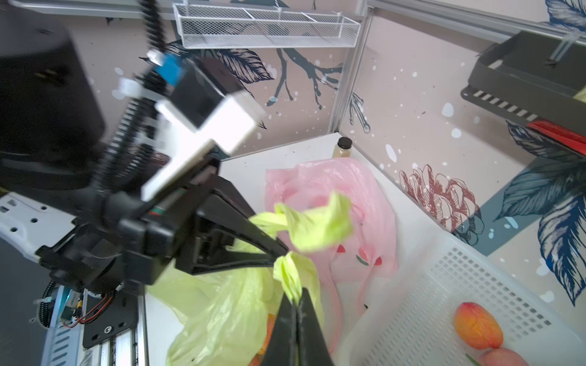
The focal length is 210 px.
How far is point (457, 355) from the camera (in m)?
0.376
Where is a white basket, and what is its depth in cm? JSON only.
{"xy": [210, 27], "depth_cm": 45.0}
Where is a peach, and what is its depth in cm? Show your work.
Pixel: (479, 331)
Edges: (464, 341), (491, 314)
Apparent span = √((491 − 464)² + (341 − 314)²) = 38 px
Real span ≈ 6.5 cm
Depth = focal length × real span / apparent span = 210 × 6.5 / 38 = 35.9 cm
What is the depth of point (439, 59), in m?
0.528
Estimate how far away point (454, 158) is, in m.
0.560
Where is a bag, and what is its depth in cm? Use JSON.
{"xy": [300, 187], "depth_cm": 61.0}
